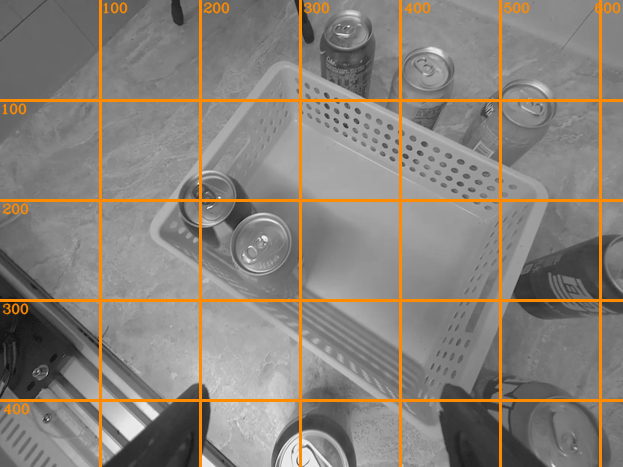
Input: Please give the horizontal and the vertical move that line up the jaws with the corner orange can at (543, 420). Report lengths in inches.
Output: Right by 6.2 inches, down by 4.0 inches.
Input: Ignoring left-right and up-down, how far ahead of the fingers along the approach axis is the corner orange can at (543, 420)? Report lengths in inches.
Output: 2.2 inches.
